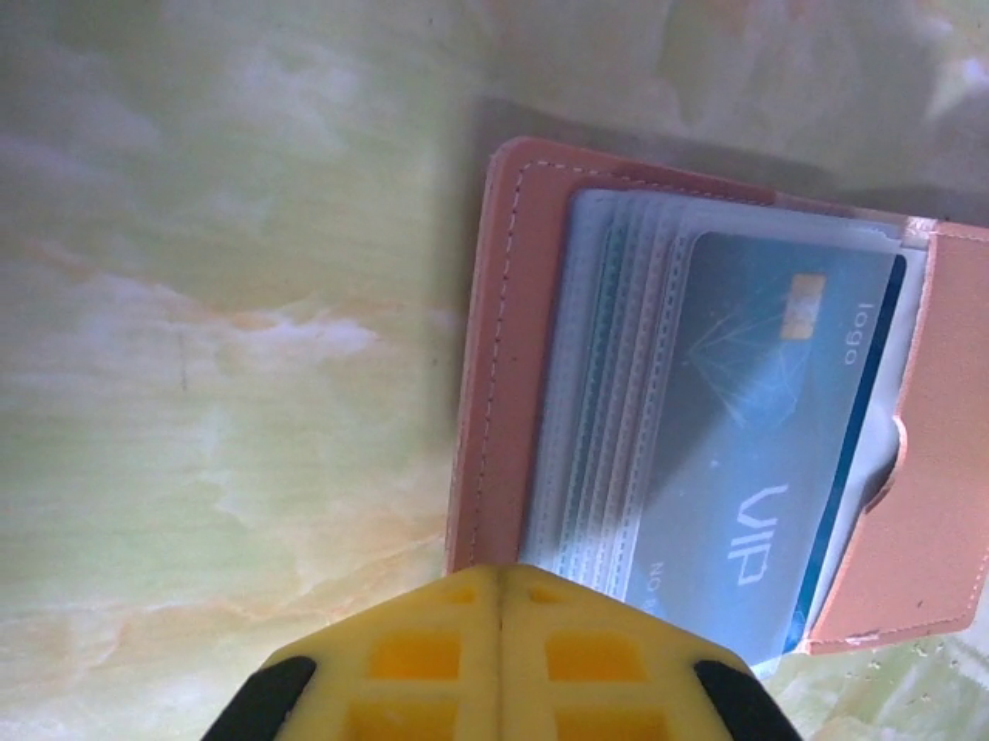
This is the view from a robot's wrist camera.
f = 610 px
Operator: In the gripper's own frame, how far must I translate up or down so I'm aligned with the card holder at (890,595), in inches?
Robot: down by 1.9 in
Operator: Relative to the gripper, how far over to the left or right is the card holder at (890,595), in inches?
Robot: right by 3.8 in
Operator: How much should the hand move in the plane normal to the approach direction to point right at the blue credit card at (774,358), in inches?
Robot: right by 1.8 in / up by 1.0 in
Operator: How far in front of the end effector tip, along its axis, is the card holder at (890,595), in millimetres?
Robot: 35 mm
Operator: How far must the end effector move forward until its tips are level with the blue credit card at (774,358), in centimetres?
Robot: 2.2 cm
